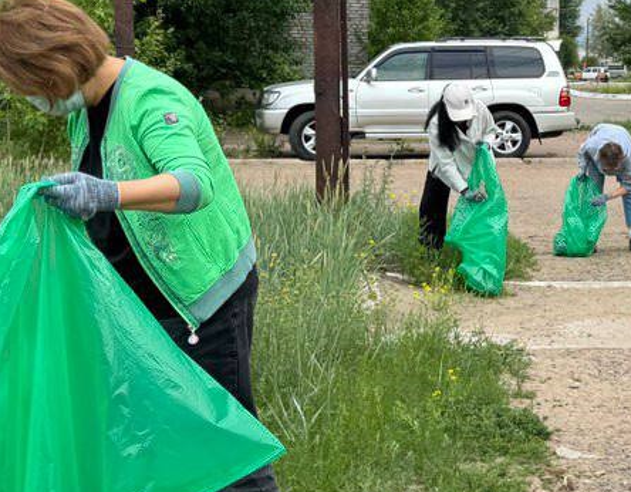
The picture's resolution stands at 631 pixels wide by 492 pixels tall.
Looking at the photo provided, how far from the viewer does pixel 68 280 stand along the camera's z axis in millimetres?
3029

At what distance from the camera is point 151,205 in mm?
2802

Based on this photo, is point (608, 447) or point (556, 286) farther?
point (556, 286)

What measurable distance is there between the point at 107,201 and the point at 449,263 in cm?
576

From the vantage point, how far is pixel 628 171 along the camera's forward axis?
31.0 feet

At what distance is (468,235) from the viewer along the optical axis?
26.1ft

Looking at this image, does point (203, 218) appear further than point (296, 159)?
No

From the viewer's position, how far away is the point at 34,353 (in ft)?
9.79

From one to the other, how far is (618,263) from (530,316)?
220cm

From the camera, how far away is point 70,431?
2974mm

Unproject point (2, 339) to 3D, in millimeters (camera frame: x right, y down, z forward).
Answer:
(-749, 219, 3025)

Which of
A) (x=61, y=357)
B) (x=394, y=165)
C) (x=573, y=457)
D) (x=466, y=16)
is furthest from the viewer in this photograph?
(x=466, y=16)

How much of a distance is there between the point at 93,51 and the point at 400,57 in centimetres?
1567

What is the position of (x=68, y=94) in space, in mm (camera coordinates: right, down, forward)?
(-600, -375, 2996)

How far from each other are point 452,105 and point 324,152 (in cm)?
102

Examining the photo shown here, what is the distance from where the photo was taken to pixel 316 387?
4738 mm

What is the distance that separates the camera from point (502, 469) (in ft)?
15.1

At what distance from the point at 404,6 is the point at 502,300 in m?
30.5

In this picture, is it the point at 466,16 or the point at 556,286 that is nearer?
the point at 556,286

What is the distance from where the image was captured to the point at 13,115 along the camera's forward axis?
38.1 feet

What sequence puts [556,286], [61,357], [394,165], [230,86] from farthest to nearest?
[230,86] > [394,165] > [556,286] > [61,357]

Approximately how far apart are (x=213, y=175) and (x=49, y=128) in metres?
8.75

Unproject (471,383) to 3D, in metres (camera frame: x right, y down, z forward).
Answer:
(0.70, 0.61, 5.33)
